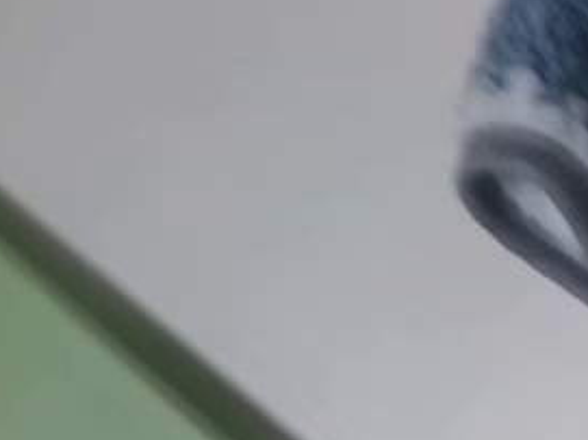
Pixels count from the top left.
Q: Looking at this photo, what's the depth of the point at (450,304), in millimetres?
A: 263 mm.
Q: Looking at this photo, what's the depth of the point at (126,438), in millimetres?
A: 308 mm.
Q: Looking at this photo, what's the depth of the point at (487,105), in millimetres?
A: 210 mm.
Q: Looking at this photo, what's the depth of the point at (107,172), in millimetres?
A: 314 mm.
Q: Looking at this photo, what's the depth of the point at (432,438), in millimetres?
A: 265 mm.
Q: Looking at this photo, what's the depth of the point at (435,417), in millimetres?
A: 265 mm.
